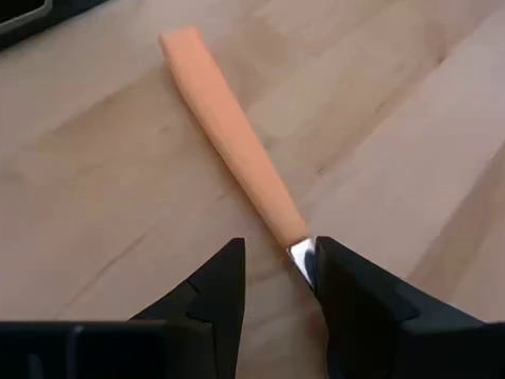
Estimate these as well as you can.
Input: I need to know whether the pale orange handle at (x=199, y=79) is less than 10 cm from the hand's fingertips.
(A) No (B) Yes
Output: B
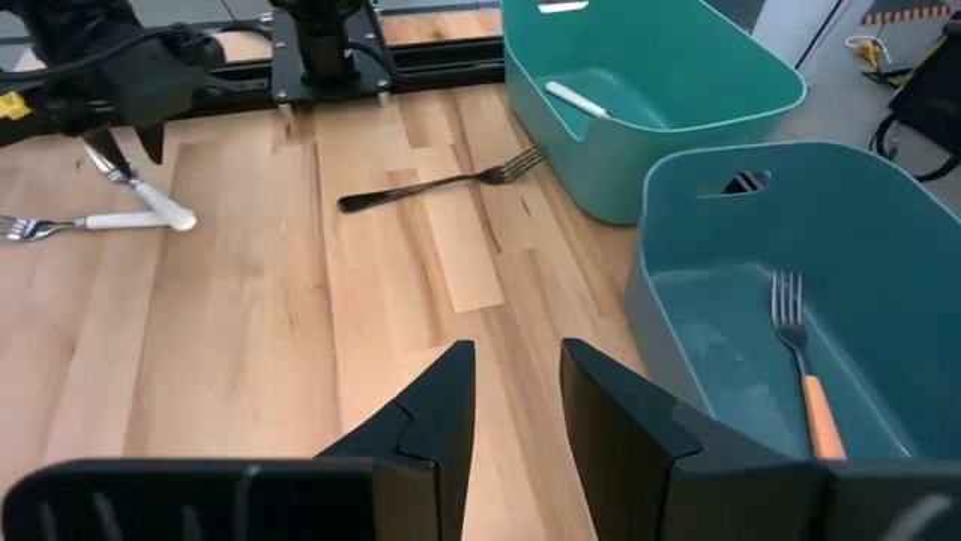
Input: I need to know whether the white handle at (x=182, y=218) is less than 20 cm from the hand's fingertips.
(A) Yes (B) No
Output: B
